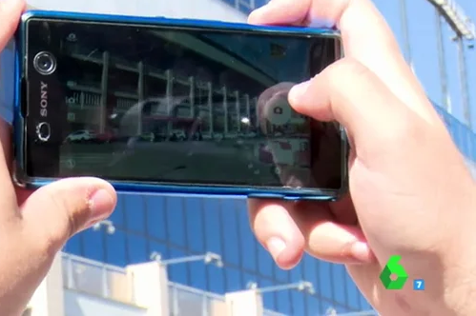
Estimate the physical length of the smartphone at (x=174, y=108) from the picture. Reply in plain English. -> 14.4 cm, roughly.
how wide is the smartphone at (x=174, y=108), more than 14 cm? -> no
